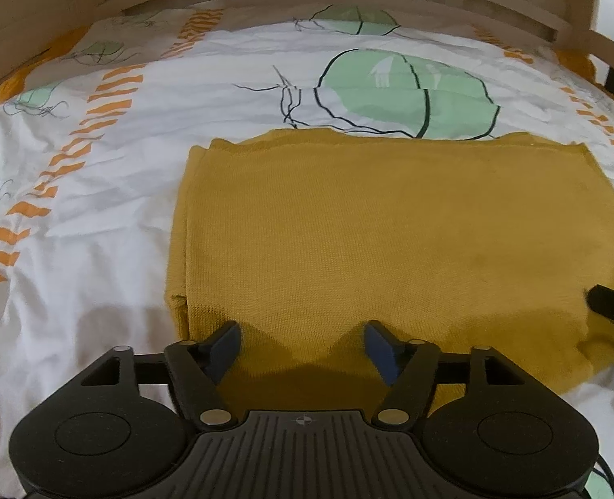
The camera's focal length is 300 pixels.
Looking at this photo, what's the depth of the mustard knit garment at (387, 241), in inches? 6.8 inches or so.
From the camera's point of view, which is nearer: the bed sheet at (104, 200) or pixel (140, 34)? The bed sheet at (104, 200), it seems.
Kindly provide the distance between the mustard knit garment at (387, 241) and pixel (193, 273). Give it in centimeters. Estimated: 11.3 centimeters.
